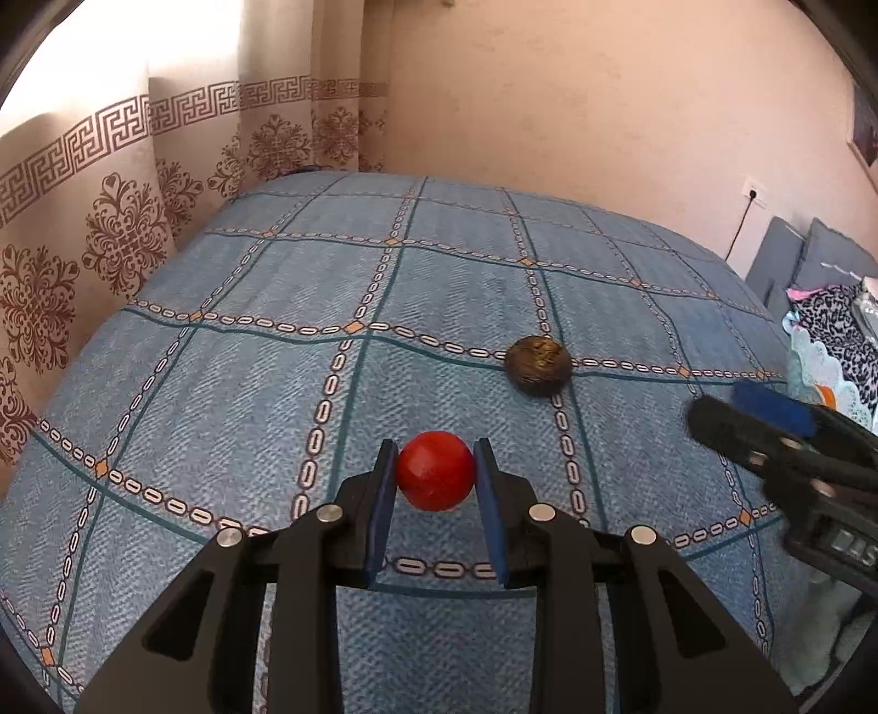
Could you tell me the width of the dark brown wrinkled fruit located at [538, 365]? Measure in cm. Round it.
Approx. 4 centimetres
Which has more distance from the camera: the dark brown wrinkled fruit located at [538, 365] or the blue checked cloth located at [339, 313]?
The blue checked cloth
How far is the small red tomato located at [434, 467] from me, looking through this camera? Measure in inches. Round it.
Approx. 4 inches
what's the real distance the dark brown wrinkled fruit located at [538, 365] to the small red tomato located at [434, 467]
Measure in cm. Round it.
Approx. 10 centimetres
